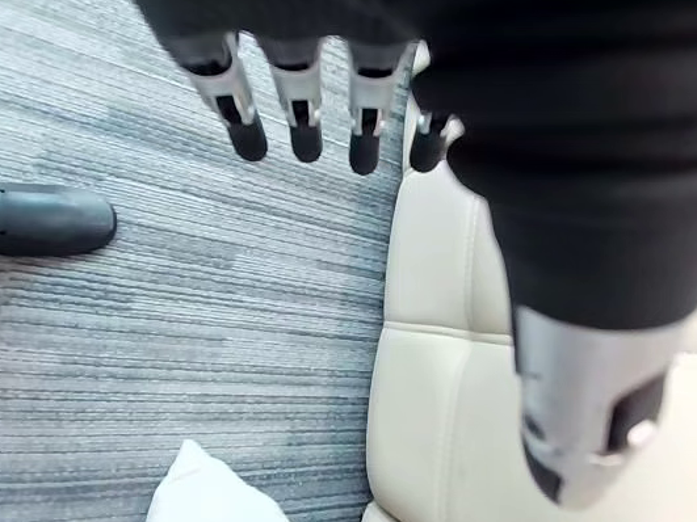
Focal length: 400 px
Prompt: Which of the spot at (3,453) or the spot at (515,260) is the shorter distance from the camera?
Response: That would be the spot at (515,260).

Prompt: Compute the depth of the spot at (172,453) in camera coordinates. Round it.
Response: Close to 17 inches.

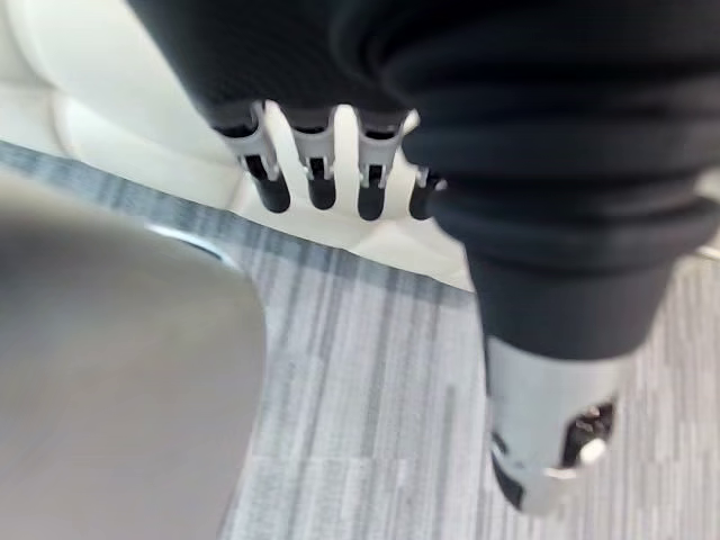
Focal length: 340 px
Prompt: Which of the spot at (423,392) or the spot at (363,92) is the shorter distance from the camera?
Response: That would be the spot at (363,92).

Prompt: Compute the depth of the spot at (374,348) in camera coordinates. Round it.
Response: Close to 28 inches.

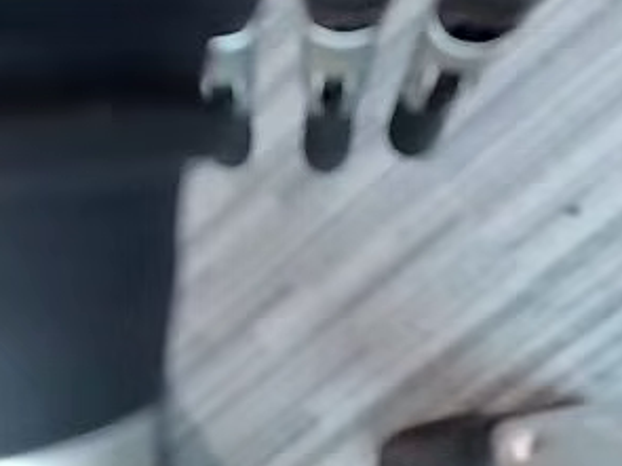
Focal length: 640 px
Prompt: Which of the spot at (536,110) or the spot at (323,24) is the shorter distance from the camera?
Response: That would be the spot at (323,24).

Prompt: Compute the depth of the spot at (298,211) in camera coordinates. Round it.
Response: Close to 26 inches.

